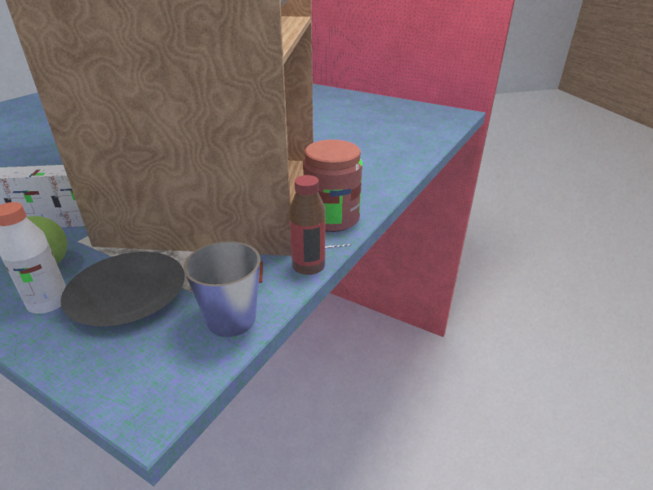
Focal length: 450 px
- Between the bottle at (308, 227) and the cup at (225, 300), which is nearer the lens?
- Looks like the cup.
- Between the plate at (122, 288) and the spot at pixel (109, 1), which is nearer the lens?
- Looks like the spot at pixel (109, 1).
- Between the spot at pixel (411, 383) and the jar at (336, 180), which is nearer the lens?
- Looks like the jar at (336, 180).
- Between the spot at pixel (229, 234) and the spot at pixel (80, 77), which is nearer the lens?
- Looks like the spot at pixel (80, 77).
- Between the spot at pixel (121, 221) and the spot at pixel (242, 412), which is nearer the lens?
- Looks like the spot at pixel (121, 221).
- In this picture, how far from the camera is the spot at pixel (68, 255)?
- Looks like 654 millimeters.
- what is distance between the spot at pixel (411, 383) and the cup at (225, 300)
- Somewhere around 1132 millimeters.
